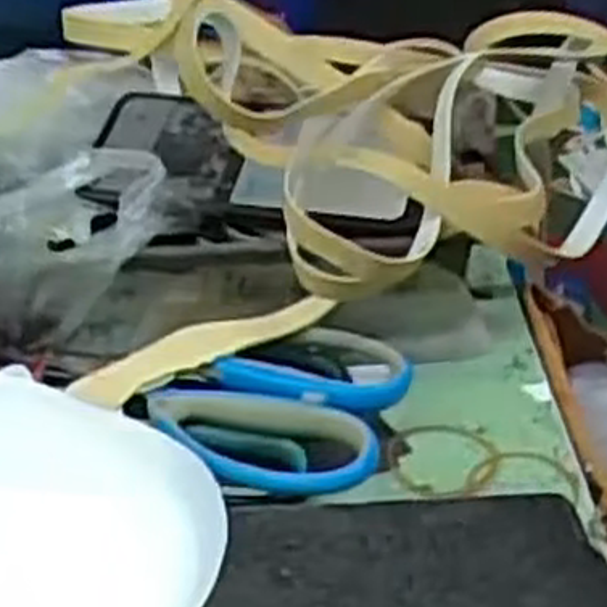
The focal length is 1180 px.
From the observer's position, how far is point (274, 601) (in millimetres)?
377

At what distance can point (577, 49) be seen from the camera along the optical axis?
0.56 metres

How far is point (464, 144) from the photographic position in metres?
0.62

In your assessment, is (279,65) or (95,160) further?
(279,65)

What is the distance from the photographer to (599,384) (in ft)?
1.92

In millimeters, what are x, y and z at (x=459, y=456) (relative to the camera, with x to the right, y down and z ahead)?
(64, 63, 480)

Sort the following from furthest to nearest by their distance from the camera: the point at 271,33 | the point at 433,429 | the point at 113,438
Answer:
the point at 271,33 → the point at 433,429 → the point at 113,438

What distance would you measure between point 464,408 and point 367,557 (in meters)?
0.13

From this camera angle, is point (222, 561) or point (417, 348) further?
point (417, 348)

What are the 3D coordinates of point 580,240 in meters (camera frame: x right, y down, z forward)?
(0.135, -0.030, 0.571)

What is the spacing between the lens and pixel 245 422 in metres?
0.47

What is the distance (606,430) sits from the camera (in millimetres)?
584

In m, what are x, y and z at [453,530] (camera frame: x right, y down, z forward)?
(0.052, 0.078, 0.404)

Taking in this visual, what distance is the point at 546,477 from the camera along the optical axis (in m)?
0.47

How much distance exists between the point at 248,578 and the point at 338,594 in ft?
0.10

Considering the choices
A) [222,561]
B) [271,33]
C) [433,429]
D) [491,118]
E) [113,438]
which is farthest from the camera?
[491,118]

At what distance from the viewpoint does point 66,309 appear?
1.616ft

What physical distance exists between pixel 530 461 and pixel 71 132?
0.27 metres

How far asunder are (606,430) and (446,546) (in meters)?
0.21

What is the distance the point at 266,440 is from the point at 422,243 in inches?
4.24

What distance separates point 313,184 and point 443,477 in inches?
5.49

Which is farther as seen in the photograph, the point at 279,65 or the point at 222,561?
the point at 279,65

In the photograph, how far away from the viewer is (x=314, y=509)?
0.41 metres
